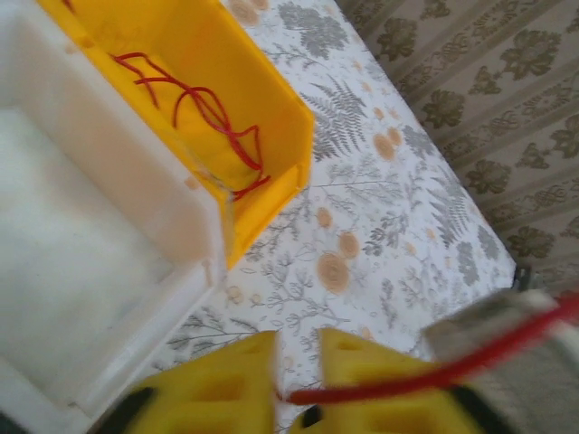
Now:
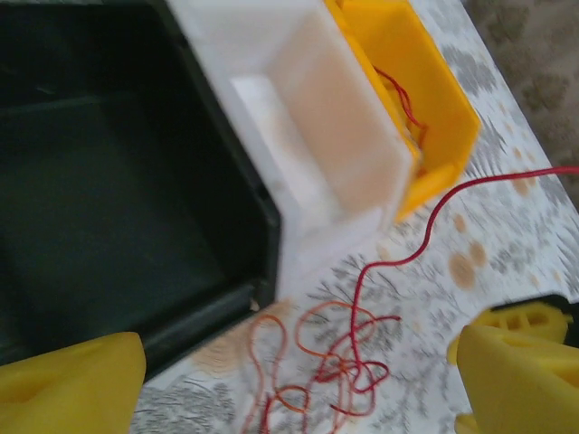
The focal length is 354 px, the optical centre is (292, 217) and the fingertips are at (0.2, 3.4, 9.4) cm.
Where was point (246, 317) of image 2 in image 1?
out of view
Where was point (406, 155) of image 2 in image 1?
[209, 201]
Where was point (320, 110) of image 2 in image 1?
[97, 149]
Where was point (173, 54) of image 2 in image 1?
out of view
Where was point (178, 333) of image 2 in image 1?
out of view
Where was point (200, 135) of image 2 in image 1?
out of view
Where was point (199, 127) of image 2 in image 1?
out of view
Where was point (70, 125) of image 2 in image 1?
out of view
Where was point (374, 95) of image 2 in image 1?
[148, 130]
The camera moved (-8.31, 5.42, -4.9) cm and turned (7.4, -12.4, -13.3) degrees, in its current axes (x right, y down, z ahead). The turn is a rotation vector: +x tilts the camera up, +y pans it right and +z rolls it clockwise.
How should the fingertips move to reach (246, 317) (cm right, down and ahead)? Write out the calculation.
Match in image 1: out of view, so can't triangulate
Estimated depth ≈ 19.9 cm
Right of the camera = (x − centre x) × depth ÷ focal length = (246 − 292) × 19.9 ÷ 354 = -2.6 cm
Down from the camera = (y − centre y) × depth ÷ focal length = (317 − 217) × 19.9 ÷ 354 = 5.6 cm
From the fingertips = (right, down, depth) − fingertips = (-2.6, 5.6, 19.9) − (0.2, 3.4, 9.4) = (-2.8, 2.2, 10.5) cm
If I closed now, would that point be between the fingertips? no
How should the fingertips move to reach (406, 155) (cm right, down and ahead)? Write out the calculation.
Match in image 1: (209, 201)
Lens distortion: small
Corrected for the turn = (209, 201) rotated by (-7.4, 12.4, 13.3) degrees = (287, 237)
Disparity in x = 287 − 406 = -119 px
Pixels from centre = 287 − 292 = -5 px
Depth = (focal length × move right − pixels from centre × move ahead) ÷ disparity = (354 × (-8.31) − (-5) × (-4.9)) ÷ (-119) = (-2941.74 − 24.5) ÷ (-119) = -2966.24 ÷ (-119) = 24.9 cm
Right of the camera = (x − centre x) × depth ÷ focal length = (406 − 292) × 24.9 ÷ 354 = 8.0 cm
Down from the camera = (y − centre y) × depth ÷ focal length = (155 − 217) × 24.9 ÷ 354 = -4.4 cm
From the fingertips = (right, down, depth) − fingertips = (8.0, -4.4, 24.9) − (0.2, 3.4, 9.4) = (7.8, -7.8, 15.5) cm
If I closed now, would that point be between the fingertips? no
